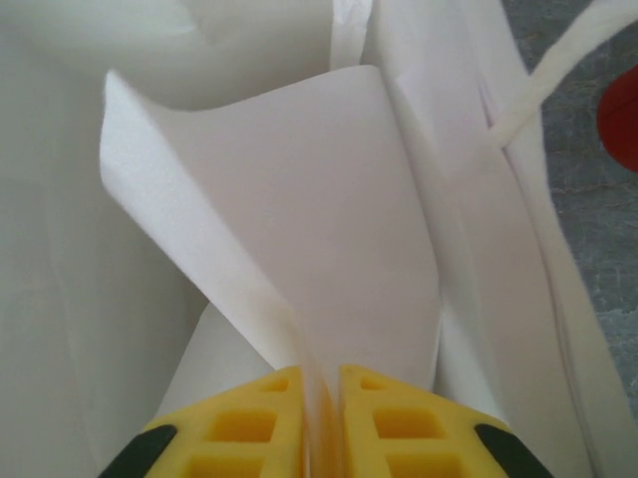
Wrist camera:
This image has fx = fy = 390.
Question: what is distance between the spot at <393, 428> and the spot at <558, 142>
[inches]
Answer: approx. 12.7 in

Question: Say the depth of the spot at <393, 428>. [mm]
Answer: approx. 71 mm

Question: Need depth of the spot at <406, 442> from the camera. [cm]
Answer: approx. 5.9 cm

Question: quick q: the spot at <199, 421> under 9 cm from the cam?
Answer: yes

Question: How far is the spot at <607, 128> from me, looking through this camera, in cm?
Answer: approx. 30.0 cm

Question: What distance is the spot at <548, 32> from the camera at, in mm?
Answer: approx. 321 mm

